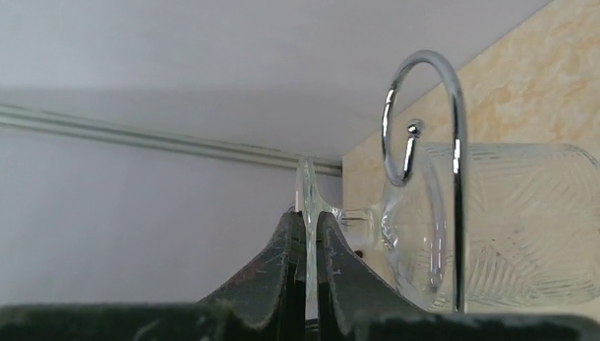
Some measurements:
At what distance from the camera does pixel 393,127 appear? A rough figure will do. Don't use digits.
seventy-eight centimetres
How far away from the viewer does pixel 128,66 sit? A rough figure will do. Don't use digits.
sixty-six centimetres
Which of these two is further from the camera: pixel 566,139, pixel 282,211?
pixel 282,211
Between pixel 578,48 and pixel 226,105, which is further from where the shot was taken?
pixel 226,105
